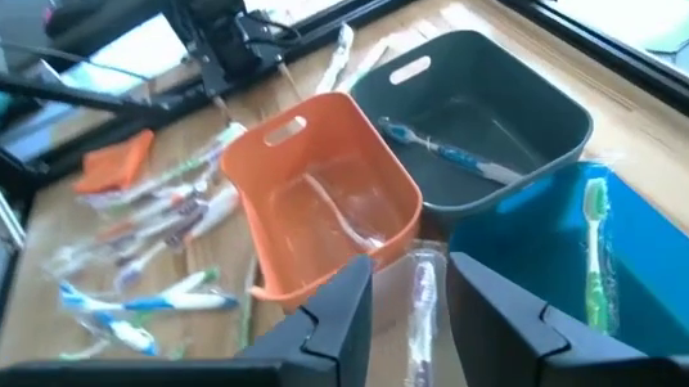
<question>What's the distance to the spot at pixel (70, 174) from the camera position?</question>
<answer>~64.6 centimeters</answer>
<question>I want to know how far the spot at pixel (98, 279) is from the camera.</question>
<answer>~48.1 centimeters</answer>
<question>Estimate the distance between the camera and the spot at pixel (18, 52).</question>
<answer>~87.0 centimeters</answer>
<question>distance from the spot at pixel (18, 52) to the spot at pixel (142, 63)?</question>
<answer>~26.3 centimeters</answer>
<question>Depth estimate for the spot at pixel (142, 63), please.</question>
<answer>~82.5 centimeters</answer>
